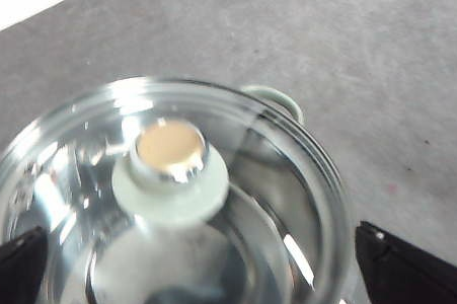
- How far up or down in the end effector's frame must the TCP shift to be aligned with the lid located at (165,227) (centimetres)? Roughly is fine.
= down: 6
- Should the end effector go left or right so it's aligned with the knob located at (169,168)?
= left
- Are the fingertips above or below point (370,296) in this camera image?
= above
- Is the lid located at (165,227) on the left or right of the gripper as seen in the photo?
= left
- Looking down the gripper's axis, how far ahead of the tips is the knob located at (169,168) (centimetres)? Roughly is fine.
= 12
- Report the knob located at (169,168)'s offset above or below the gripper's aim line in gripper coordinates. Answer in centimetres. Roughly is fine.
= down: 3
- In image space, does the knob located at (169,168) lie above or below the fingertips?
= above
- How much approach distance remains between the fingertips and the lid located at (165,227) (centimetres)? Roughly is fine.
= 11
